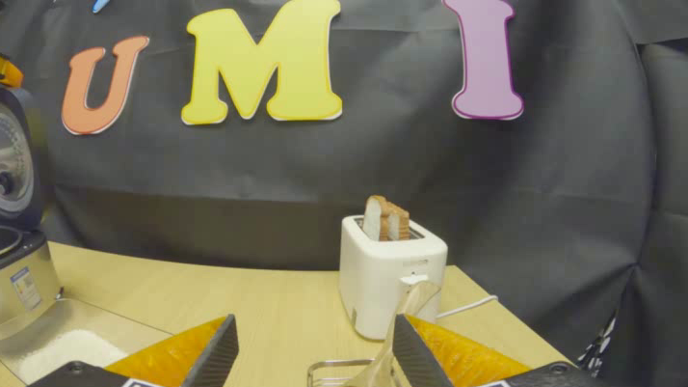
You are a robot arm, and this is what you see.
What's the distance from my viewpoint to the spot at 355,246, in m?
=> 0.422 metres
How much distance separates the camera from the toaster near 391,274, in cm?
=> 36.2 centimetres
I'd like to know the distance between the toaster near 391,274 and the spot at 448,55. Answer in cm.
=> 45.0 centimetres
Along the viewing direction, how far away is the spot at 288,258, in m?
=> 0.633 metres
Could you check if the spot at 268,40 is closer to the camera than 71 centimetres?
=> yes
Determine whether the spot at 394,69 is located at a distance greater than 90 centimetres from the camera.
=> no
